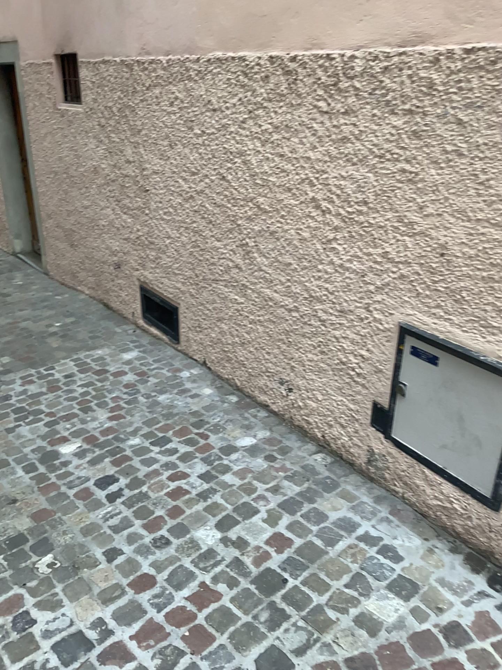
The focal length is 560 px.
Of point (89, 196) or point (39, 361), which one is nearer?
point (39, 361)

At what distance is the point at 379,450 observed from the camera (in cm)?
242

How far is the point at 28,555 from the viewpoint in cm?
208

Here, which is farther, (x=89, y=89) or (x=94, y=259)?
(x=94, y=259)

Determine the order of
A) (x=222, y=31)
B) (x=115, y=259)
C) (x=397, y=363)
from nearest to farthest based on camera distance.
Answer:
(x=397, y=363) < (x=222, y=31) < (x=115, y=259)

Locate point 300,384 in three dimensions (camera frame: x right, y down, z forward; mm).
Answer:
(258, 290, 2840)

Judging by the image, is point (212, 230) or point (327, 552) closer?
point (327, 552)

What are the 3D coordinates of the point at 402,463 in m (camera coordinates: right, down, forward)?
(0.64, 0.56, 2.32)

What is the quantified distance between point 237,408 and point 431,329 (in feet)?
4.64

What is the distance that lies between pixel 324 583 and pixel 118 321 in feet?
9.99

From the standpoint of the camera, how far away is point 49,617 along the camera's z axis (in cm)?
180

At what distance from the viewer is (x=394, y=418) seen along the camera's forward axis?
2.28 meters

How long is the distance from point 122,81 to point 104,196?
85cm

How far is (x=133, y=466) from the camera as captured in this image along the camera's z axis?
263 centimetres

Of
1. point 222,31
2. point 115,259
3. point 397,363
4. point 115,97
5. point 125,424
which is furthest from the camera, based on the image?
point 115,259

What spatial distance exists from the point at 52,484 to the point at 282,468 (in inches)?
41.1

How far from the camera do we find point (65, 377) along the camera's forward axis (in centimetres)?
360

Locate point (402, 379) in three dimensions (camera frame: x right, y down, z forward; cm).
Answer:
(61, 21, 222)

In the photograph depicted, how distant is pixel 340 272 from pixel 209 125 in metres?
1.20

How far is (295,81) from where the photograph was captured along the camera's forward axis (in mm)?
2387

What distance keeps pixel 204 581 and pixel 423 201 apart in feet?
5.03

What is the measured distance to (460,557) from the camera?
2059 millimetres

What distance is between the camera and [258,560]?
2039 millimetres
